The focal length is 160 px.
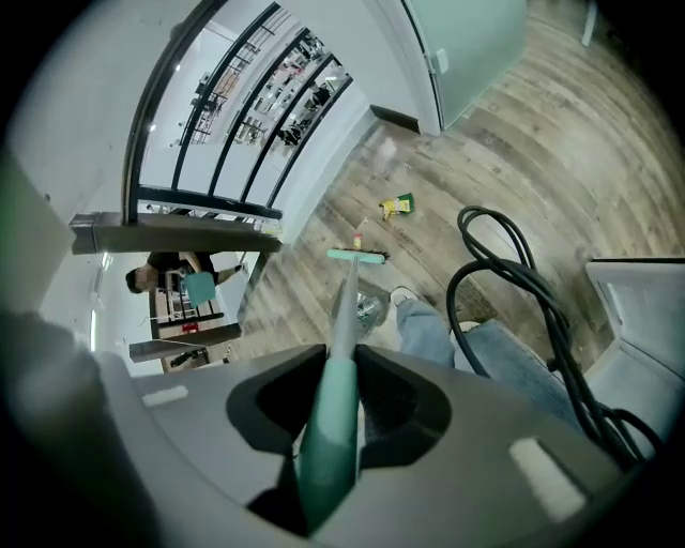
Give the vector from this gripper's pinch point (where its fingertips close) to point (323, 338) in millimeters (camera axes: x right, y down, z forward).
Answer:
(-123, 423, 946)

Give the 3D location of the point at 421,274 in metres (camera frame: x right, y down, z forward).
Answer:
(0.361, 0.026, 0.707)

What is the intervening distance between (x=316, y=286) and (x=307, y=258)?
0.201 meters

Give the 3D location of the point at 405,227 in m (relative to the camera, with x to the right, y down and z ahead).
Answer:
(0.298, -0.199, 0.737)

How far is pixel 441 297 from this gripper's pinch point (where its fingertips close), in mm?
714

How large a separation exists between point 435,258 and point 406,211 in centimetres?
25.4

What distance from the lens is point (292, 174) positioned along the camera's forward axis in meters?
1.018

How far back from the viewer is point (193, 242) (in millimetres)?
718

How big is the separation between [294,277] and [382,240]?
0.708m

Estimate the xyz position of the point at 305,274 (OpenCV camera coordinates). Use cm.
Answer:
(-26.0, 3.9, 111.5)

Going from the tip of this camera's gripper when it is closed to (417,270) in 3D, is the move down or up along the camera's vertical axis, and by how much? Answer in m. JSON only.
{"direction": "up", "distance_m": 0.047}

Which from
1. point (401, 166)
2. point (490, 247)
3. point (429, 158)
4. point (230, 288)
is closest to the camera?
point (490, 247)

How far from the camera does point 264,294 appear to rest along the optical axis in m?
1.442

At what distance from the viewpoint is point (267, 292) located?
4.645 feet

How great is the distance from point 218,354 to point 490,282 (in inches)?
178.66

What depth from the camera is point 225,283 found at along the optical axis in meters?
2.193

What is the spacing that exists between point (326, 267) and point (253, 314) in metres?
1.182

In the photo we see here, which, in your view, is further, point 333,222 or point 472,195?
point 333,222

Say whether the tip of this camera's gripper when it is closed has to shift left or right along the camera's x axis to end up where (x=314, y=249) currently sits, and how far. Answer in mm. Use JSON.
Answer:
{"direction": "left", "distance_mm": 184}

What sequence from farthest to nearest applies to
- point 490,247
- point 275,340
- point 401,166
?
point 275,340 > point 401,166 > point 490,247

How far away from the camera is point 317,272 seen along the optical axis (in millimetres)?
1054

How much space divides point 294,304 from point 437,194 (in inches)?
45.12

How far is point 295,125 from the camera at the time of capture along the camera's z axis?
9.467 feet

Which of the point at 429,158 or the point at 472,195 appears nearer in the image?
the point at 472,195

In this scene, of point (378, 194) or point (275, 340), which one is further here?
point (275, 340)

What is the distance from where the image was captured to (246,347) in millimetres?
1818

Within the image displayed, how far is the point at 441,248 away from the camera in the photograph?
65.1 centimetres
